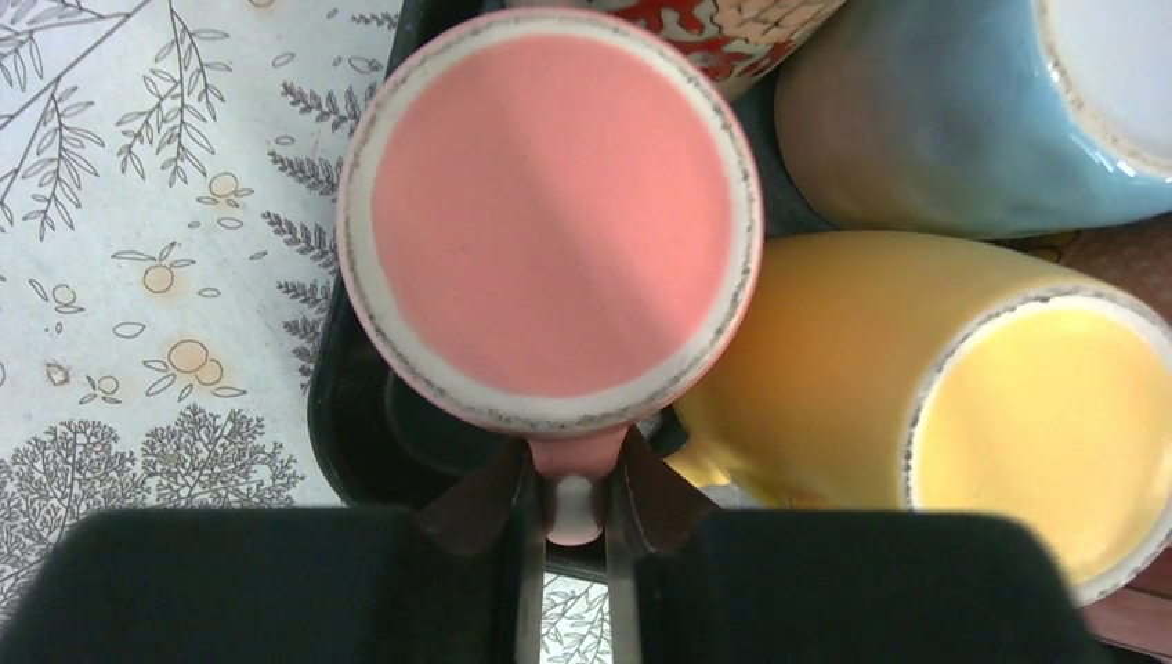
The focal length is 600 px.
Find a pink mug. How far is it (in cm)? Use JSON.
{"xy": [552, 222], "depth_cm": 8.0}
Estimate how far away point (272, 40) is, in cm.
17.0
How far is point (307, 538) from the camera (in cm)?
3.3
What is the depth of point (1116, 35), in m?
0.102
